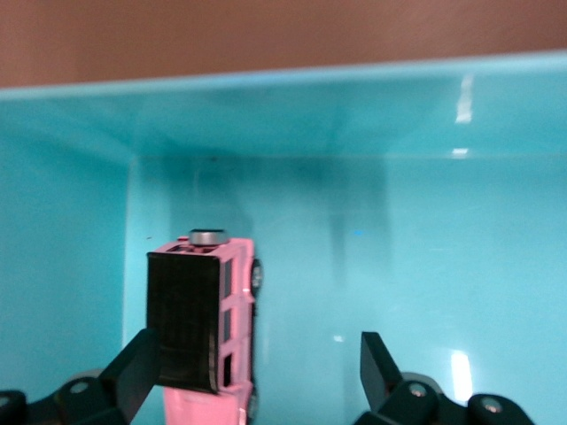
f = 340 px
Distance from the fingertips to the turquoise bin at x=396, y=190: 4 inches.
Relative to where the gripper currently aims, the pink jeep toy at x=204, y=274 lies 1 inch left and 1 inch up.
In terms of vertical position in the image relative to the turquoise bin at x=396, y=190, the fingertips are further down.
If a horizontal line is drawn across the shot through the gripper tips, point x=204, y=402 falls below it.
